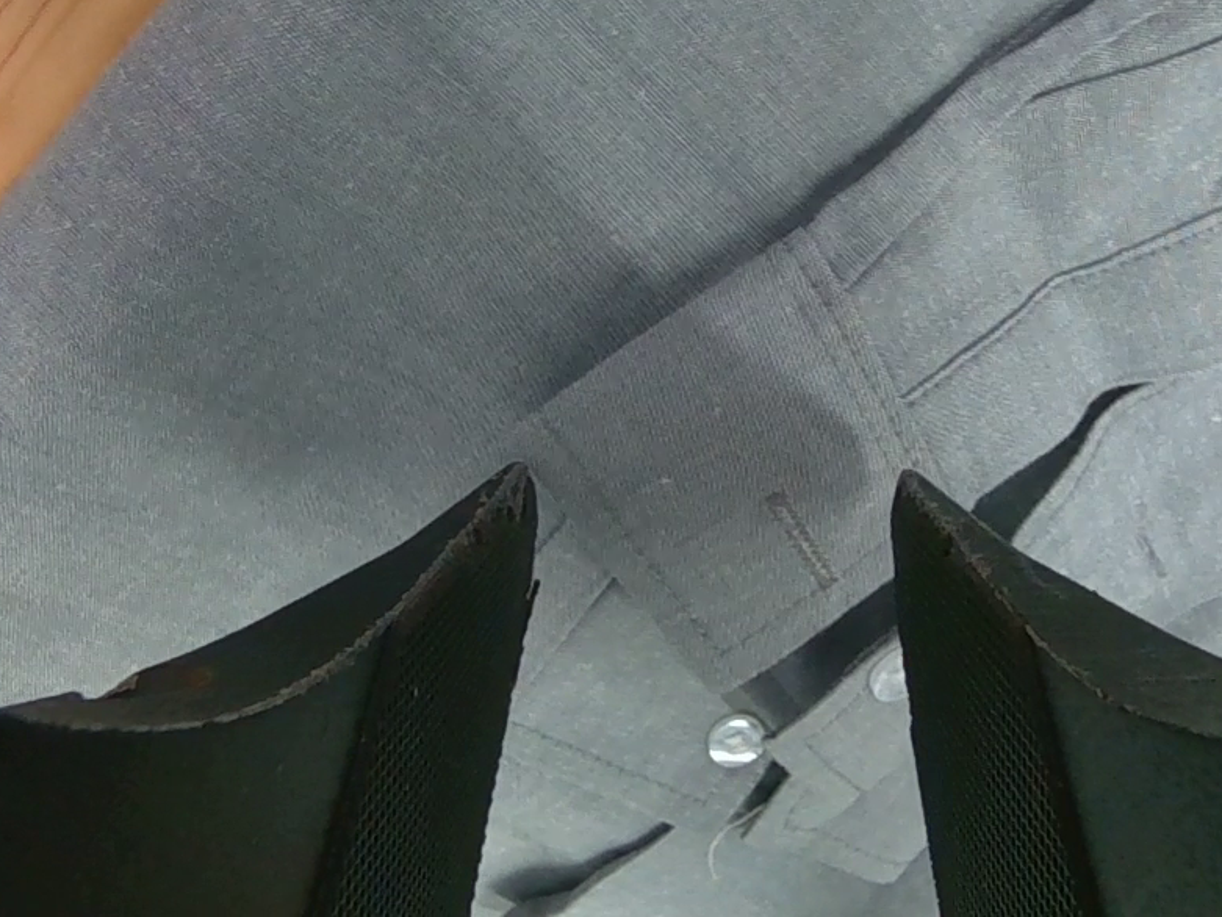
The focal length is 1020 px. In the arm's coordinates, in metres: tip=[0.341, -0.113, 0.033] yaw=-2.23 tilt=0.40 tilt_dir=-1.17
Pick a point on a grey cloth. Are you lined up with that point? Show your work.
Grey cloth: pixel (692, 140)
Where the gripper would land: (696, 443)
Gap right in the image ≈ 0.001 m
Gap up in the image ≈ 0.048 m
Image right, in the arm's axes = (cos(yaw), sin(yaw)) = (cos(-2.23), sin(-2.23)) = (-0.612, -0.790)
Image up, in the arm's axes = (-sin(yaw), cos(yaw)) = (0.790, -0.612)
Move = gap right × image right + gap up × image up = 0.001 × (-0.612, -0.790) + 0.048 × (0.790, -0.612) = (0.037, -0.030) m
Goal = tip + move = (0.341, -0.113) + (0.037, -0.030) = (0.378, -0.143) m
Distance to move = √(0.037² + (-0.030)²) = 0.048 m
Lined up (within 0.02 m)? 0.048 ≥ 0.02, so no
